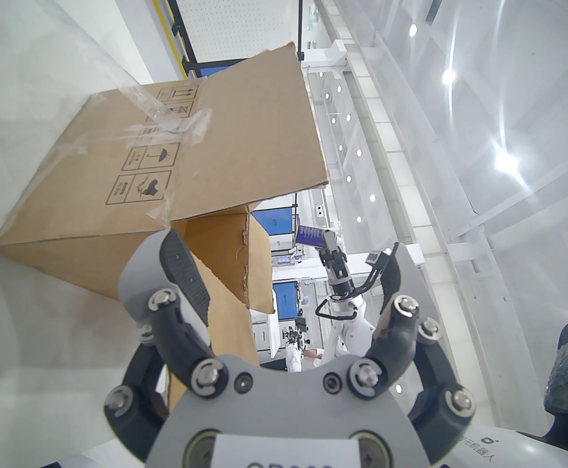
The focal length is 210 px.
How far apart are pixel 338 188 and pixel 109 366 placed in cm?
910.8

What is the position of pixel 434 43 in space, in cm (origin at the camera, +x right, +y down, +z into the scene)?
(430.1, -571.2, 578.4)

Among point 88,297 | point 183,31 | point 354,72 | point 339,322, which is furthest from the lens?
point 354,72

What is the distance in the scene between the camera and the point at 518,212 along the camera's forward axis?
15.794ft

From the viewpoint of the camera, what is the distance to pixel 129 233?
0.14 m

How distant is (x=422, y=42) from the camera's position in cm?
613.4

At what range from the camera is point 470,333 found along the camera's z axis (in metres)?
5.69

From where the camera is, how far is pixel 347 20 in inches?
337.03

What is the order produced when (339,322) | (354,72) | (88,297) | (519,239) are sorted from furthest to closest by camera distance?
(354,72), (519,239), (339,322), (88,297)

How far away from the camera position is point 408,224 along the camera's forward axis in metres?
6.82

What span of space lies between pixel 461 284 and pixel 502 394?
3212 mm

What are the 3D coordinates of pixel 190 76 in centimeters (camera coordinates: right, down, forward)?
(-101.9, -160.6, 207.0)

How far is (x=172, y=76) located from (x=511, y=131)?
6.91m

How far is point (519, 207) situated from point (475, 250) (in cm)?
163.4

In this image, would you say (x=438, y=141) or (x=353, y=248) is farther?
(x=353, y=248)

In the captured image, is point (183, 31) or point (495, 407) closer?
point (183, 31)

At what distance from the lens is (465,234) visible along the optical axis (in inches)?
238.54

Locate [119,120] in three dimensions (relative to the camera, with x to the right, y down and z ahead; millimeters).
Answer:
(-179, -118, 211)

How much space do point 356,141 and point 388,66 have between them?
279.7cm

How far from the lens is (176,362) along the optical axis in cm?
6.4

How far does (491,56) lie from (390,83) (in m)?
3.42

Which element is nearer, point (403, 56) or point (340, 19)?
point (403, 56)

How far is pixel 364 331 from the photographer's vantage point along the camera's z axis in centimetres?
44.2
